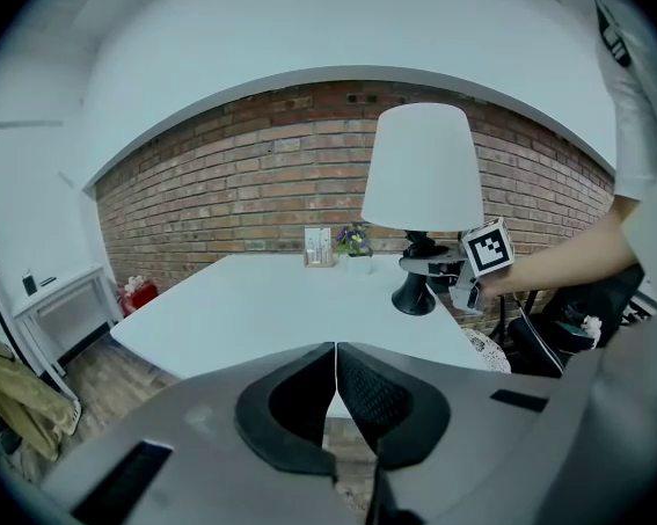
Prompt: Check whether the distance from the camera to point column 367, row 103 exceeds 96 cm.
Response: Nope.

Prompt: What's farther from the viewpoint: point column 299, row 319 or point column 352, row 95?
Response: Point column 352, row 95.

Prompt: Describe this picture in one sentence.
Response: A gripper with black fingertips faces a white table with a lamp, a small framed card and a potted plant in front of a brick wall, while a person's arm reaches in from the right holding a device with a black-and-white marker.

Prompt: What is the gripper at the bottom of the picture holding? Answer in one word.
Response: Nothing

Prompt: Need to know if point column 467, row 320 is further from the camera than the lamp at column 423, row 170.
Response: Yep.

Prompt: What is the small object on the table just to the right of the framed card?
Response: A potted plant with purple flowers

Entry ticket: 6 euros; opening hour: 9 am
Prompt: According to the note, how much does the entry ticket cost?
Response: The entry ticket costs 6 euros.

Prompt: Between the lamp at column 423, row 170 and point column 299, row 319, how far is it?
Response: 34.8 cm.

